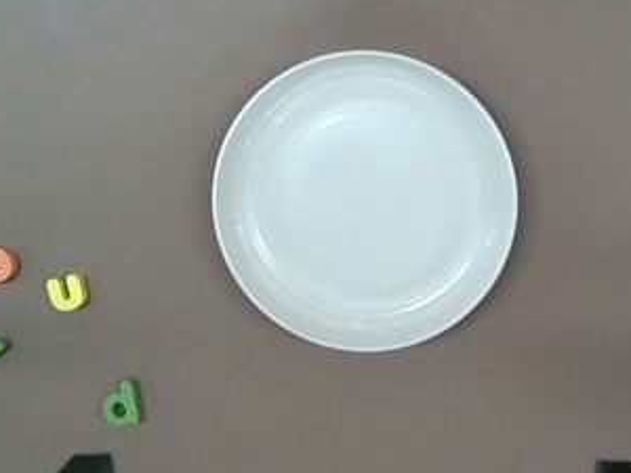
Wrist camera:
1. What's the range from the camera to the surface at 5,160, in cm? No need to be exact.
About 59 centimeters
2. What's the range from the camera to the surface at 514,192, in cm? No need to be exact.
About 52 centimeters
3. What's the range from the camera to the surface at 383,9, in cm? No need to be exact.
About 53 centimeters
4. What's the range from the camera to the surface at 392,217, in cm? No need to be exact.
About 55 centimeters
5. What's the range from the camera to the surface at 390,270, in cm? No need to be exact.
About 56 centimeters
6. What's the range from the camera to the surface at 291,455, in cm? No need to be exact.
About 60 centimeters
